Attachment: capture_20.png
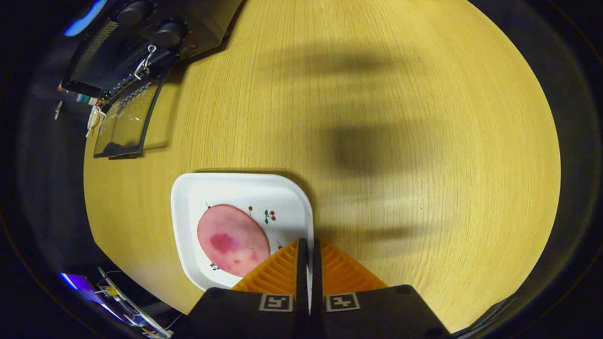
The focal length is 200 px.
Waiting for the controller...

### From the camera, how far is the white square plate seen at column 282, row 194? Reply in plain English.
From the lens, the white square plate seen at column 282, row 194 is about 162 mm away.

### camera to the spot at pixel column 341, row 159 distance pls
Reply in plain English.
The depth of the spot at pixel column 341, row 159 is 153 mm.

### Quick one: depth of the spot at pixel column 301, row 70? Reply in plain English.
The distance between the lens and the spot at pixel column 301, row 70 is 164 mm.

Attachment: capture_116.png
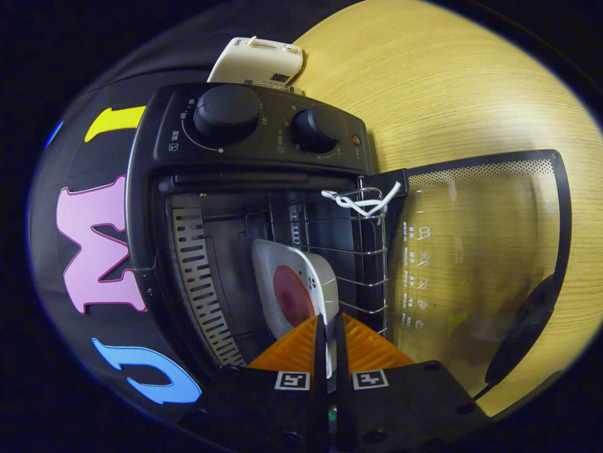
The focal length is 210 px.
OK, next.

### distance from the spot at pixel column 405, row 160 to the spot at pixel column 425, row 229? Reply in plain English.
Going straight from the spot at pixel column 405, row 160 to the spot at pixel column 425, row 229 covers 66 mm.

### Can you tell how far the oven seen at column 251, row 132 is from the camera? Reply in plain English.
From the viewpoint of this photo, the oven seen at column 251, row 132 is 90 mm away.

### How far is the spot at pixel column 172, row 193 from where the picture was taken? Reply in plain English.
In camera coordinates, the spot at pixel column 172, row 193 has a depth of 87 mm.

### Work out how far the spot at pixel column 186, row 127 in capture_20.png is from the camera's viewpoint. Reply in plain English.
The estimated depth of the spot at pixel column 186, row 127 in capture_20.png from the camera is 202 mm.

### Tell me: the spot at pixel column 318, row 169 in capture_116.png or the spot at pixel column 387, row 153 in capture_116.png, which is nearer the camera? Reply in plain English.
Weighing the spot at pixel column 318, row 169 in capture_116.png against the spot at pixel column 387, row 153 in capture_116.png for camera distance, the nearer is the spot at pixel column 318, row 169 in capture_116.png.

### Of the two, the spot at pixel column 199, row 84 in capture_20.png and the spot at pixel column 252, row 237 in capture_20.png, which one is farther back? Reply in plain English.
From the camera's viewpoint, the farther of the spot at pixel column 199, row 84 in capture_20.png and the spot at pixel column 252, row 237 in capture_20.png is the spot at pixel column 199, row 84 in capture_20.png.

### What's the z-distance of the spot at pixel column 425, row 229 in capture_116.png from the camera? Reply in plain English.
The spot at pixel column 425, row 229 in capture_116.png appears at a camera distance of 139 mm.

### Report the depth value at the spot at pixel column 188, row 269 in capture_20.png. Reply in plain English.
The depth of the spot at pixel column 188, row 269 in capture_20.png is 178 mm.

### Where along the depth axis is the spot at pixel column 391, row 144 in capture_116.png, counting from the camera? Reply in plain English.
The spot at pixel column 391, row 144 in capture_116.png is at a depth of 155 mm.

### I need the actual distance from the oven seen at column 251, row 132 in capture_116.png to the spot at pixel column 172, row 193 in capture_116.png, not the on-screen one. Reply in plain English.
The vector from the oven seen at column 251, row 132 in capture_116.png to the spot at pixel column 172, row 193 in capture_116.png has a length of 52 mm.

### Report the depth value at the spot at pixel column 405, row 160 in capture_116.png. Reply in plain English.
The depth of the spot at pixel column 405, row 160 in capture_116.png is 146 mm.

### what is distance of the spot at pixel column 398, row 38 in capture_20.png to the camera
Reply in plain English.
The scene depth at the spot at pixel column 398, row 38 in capture_20.png is 137 mm.

